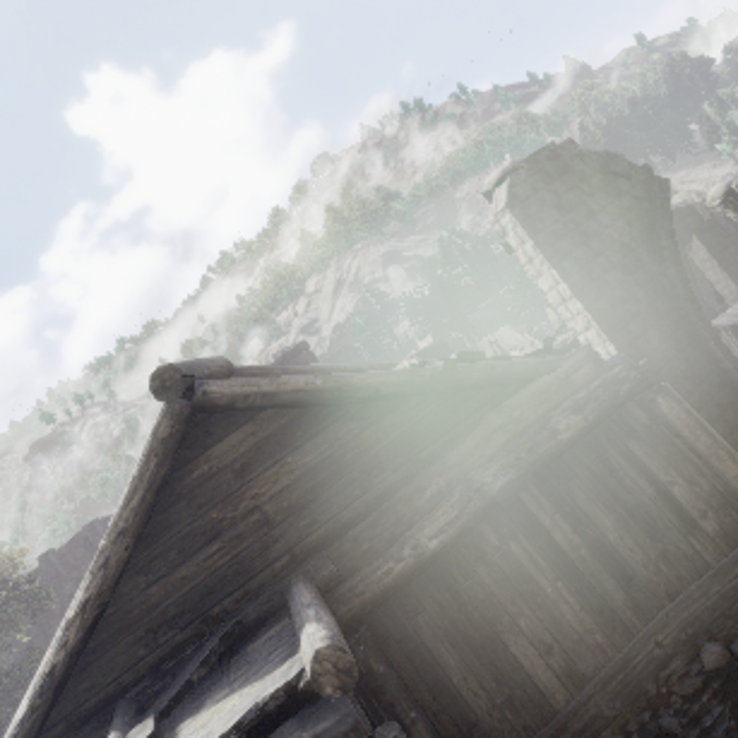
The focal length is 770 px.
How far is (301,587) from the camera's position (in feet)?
28.8

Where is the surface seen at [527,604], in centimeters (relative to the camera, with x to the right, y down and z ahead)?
(180, 262, 937)

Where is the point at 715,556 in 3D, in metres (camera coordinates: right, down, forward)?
(4.03, 2.11, 9.56)

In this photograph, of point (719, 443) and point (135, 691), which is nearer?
point (135, 691)

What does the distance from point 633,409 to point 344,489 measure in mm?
3673

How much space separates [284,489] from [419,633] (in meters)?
2.22

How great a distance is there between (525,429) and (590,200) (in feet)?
19.0

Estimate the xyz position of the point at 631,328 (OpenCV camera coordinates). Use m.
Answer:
(4.39, -0.76, 13.15)

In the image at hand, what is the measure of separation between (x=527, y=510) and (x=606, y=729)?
7.86 feet

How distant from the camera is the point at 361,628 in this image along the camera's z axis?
9114 mm

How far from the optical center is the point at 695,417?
9.76 m

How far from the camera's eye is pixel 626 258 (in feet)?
44.2

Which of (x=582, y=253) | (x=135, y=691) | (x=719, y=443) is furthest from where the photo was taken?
(x=582, y=253)

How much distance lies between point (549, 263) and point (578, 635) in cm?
606

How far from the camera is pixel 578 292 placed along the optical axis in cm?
1301

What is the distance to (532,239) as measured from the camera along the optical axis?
42.7ft

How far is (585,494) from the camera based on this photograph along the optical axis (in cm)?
957

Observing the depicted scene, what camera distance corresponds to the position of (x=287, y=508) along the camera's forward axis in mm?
9404

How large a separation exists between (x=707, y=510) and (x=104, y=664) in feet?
23.6

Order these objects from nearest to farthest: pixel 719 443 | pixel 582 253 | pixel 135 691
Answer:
1. pixel 135 691
2. pixel 719 443
3. pixel 582 253

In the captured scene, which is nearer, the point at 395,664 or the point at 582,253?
the point at 395,664

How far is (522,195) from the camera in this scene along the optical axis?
13.2 meters

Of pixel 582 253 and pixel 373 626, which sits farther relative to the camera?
pixel 582 253
